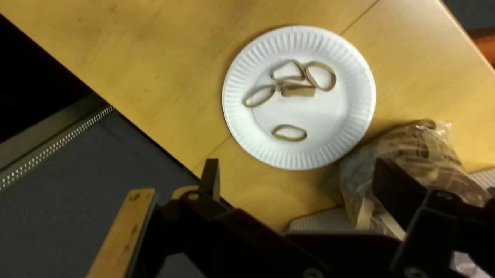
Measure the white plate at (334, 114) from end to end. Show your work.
Physical span ≈ 22.8 cm
Endpoints: (222, 97), (375, 97)
Apparent span = 375 - 222 = 153 px
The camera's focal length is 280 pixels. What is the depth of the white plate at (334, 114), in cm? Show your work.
Distance = focal length × physical span / apparent span = 280 × 22.8 / 153 = 41.7 cm
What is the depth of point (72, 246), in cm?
39.4
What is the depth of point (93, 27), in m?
0.445
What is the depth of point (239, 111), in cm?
46.2
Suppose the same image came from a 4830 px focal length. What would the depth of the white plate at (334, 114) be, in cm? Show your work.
Distance = focal length × physical span / apparent span = 4830 × 22.8 / 153 = 719.8 cm
